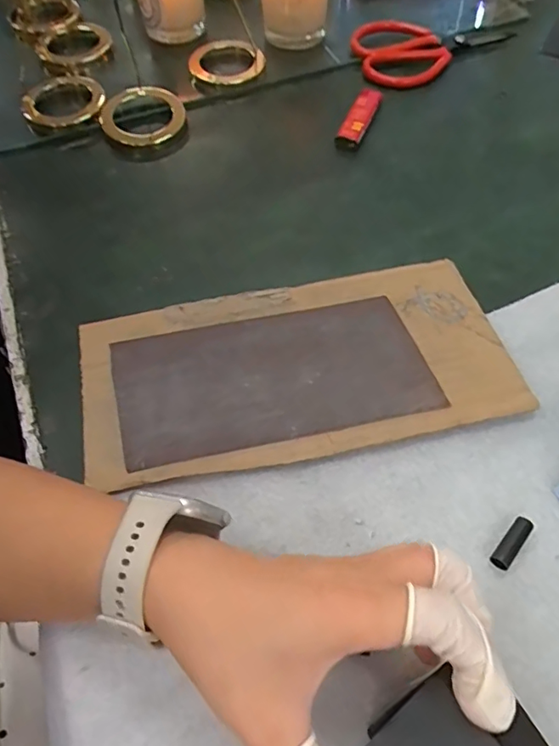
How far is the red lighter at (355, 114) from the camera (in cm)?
49.1
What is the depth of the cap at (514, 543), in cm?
28.2
